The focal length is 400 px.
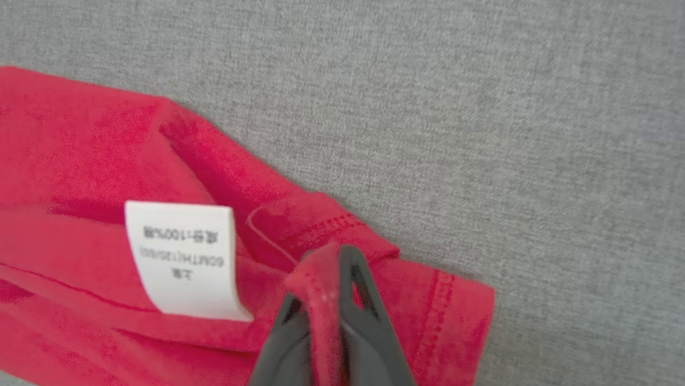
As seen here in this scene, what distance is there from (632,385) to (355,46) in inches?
5.31

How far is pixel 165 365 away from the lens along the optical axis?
136 mm

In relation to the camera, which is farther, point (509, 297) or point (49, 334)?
point (49, 334)

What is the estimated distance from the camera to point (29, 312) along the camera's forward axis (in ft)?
0.501

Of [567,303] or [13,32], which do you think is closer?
[567,303]

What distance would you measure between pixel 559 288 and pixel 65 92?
19.4cm

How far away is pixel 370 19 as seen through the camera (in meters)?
0.138

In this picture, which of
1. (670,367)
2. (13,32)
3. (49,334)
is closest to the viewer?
(670,367)

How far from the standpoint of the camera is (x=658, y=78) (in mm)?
120

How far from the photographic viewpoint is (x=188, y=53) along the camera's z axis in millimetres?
153

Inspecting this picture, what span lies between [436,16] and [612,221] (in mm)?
82

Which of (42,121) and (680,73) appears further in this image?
(42,121)

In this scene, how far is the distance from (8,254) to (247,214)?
96 mm

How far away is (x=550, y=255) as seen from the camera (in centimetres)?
12.2

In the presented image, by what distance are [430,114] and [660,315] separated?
0.294 feet

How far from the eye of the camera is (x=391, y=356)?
0.223 ft

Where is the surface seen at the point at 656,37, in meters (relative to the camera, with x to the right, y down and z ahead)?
(0.091, -0.045, 0.121)

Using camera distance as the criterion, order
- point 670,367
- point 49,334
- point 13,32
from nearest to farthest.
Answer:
1. point 670,367
2. point 49,334
3. point 13,32

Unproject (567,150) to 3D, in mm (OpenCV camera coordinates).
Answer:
(67, -13, 123)

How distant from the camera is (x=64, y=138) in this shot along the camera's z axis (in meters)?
0.157

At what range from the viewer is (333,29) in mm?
140

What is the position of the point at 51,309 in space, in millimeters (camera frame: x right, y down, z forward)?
(-117, 47, 151)

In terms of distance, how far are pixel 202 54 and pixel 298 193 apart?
0.213 ft
